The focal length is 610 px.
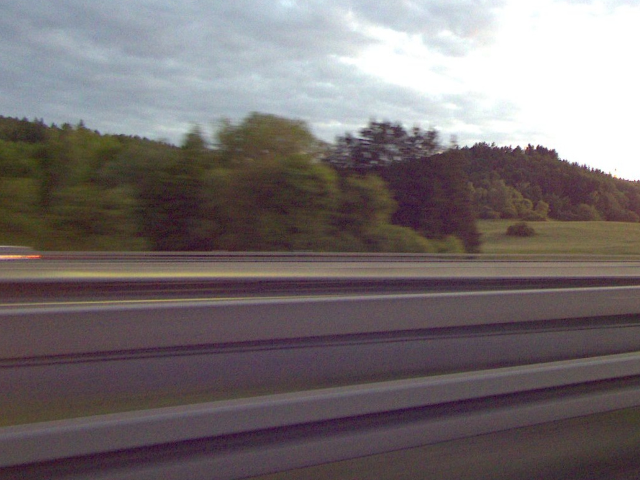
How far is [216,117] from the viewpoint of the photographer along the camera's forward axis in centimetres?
7966

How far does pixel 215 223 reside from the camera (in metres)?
65.3

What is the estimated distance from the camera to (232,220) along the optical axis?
66.6 metres

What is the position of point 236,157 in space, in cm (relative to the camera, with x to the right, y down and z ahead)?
(-992, -965, 7659)

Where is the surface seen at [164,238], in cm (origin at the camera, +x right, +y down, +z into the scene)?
(-1669, -15, 6974)

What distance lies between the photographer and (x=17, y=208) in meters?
50.1

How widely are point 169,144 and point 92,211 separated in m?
25.3

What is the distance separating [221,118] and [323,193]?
86.6 feet

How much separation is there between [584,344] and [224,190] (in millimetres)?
58029

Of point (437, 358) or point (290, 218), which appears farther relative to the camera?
point (290, 218)

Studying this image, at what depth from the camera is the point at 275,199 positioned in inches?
2209

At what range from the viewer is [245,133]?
254ft

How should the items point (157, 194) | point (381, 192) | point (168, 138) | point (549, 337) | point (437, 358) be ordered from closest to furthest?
point (549, 337) < point (437, 358) < point (381, 192) < point (157, 194) < point (168, 138)

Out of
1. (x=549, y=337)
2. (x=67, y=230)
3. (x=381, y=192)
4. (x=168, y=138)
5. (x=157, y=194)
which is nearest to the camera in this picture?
(x=549, y=337)

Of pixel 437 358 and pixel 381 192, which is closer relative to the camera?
pixel 437 358

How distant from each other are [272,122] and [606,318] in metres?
72.4

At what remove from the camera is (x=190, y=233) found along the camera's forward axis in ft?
216

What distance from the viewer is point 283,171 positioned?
5690 centimetres

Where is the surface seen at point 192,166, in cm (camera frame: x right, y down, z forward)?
(-1366, -770, 6951)

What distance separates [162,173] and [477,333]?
2673 inches

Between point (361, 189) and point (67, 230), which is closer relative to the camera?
point (67, 230)

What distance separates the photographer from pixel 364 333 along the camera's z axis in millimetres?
3153

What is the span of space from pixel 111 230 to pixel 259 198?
12494 millimetres
